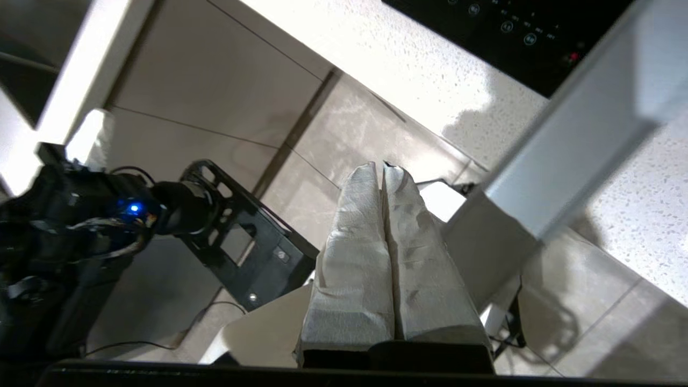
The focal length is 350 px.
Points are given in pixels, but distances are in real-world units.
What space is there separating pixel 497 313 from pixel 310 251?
2.179 ft

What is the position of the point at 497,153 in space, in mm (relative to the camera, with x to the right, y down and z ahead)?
(178, -51, 398)

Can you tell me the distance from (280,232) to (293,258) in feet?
0.137

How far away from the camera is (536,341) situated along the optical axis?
1.075 meters

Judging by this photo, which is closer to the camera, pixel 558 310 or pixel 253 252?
pixel 253 252

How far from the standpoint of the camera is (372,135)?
1.277 meters

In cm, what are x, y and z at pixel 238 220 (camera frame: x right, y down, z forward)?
(-16.2, 3.6, 52.6)

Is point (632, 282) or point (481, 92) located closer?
point (481, 92)

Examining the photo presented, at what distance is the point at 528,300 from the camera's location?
3.532ft

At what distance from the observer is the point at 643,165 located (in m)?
0.340

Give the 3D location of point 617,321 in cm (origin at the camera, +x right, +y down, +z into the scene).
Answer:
(77.6, 35.2, 96.3)

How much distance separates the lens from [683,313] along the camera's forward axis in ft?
2.928

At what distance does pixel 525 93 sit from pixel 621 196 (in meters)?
0.146

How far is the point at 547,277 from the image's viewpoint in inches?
41.07

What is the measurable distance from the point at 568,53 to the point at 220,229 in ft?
1.683

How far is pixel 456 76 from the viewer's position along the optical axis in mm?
420

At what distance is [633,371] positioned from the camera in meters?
0.954

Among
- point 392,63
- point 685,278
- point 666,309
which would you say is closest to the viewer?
point 685,278

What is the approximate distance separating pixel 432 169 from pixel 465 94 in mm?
782

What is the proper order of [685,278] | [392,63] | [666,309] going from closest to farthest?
[685,278] < [392,63] < [666,309]

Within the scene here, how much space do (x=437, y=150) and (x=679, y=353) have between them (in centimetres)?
85.0

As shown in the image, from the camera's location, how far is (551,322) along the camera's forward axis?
41.30 inches

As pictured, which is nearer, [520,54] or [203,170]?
[520,54]
